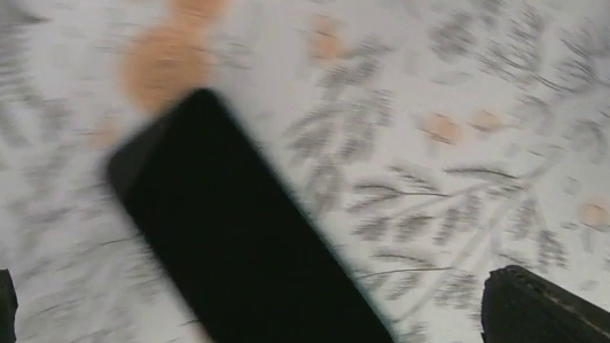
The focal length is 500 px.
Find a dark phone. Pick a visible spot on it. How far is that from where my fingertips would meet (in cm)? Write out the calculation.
Where the fingertips would meet: pixel (246, 295), depth ≈ 9.5 cm
Dark phone: pixel (276, 301), depth ≈ 21.5 cm
Ahead = object depth - fingertip depth = 21.5 - 9.5 = 12.0 cm
Right of the fingertips ≈ 1.5 cm
Down from the fingertips ≈ 4.6 cm
Straight-line distance = sqrt(ahead^2 + right^2 + down^2) = sqrt(12.0^2 + 1.5^2 + 4.6^2) = 12.9 cm
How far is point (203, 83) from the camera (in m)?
0.240
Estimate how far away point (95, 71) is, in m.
0.252
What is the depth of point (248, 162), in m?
0.224
